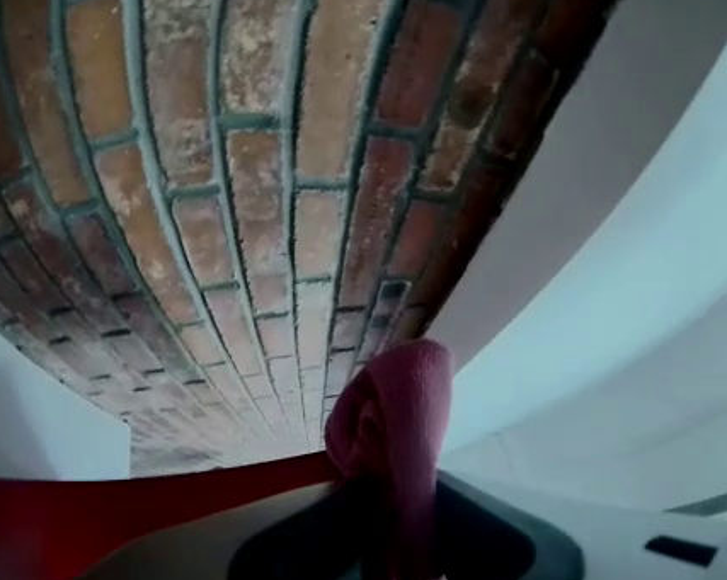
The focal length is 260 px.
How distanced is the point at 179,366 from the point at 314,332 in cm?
23.9

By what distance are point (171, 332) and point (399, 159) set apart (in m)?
0.35

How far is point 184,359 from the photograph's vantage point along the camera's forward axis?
1.218 feet

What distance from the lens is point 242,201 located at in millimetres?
229

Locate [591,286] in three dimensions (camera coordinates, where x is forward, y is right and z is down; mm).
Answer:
(203, 226, -15)

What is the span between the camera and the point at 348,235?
286 mm

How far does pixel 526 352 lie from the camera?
311 mm

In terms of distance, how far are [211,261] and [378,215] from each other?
0.595 ft

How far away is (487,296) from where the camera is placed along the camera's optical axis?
0.838 feet

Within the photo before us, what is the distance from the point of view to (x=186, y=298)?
28.9 cm

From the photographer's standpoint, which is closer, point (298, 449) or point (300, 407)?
point (300, 407)

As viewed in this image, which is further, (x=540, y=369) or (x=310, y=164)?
(x=540, y=369)

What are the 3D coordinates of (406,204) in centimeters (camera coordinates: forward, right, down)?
(27.1, 4.3, -9.1)

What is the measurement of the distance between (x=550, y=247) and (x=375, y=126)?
0.17 meters

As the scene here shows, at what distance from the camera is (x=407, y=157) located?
0.760ft

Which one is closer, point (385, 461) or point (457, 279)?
point (385, 461)

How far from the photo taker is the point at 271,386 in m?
0.51

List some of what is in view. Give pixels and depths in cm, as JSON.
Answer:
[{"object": "pink cloth", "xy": [397, 422], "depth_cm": 8.4}]
